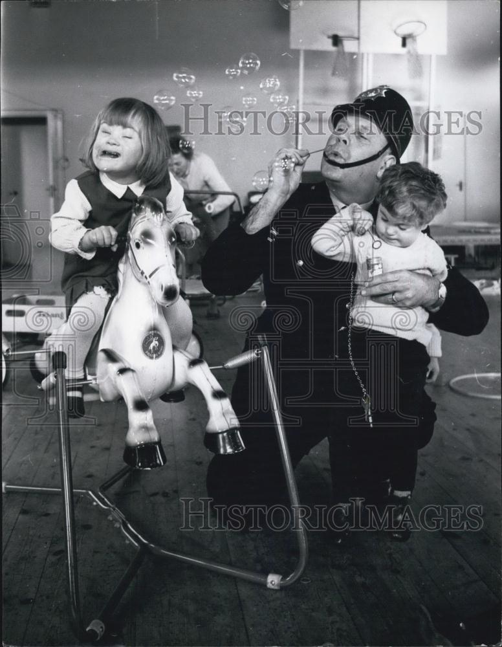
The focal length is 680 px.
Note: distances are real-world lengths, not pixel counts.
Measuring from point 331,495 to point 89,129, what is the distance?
1.24 meters

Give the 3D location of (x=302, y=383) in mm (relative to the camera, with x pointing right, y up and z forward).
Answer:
(125, -145, 1651)

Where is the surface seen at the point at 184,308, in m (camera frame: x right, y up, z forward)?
(-0.13, 0.03, 1.33)

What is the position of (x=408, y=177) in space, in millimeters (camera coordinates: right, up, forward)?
(319, 295, 1379)

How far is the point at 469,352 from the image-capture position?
1812 millimetres

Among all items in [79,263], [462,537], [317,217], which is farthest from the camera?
[462,537]

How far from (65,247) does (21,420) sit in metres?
1.55

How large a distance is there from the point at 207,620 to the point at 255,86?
1.22m

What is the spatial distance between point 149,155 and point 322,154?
0.42 metres

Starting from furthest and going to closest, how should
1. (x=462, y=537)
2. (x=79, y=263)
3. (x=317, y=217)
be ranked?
(x=462, y=537)
(x=317, y=217)
(x=79, y=263)

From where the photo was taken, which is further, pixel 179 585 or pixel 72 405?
pixel 179 585

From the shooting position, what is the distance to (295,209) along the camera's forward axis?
5.08ft

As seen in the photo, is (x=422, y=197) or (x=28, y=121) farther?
(x=28, y=121)

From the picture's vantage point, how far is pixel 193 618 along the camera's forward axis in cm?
151

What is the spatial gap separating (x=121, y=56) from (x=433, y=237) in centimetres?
85

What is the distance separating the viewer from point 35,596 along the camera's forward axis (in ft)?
5.25

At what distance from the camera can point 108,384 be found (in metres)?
1.23

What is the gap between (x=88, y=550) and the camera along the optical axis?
1810 millimetres

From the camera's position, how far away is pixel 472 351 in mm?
1802

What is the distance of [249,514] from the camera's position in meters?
1.86

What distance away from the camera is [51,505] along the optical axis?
2.09 m

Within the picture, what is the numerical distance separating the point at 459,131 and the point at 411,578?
110 centimetres

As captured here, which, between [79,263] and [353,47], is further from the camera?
[353,47]
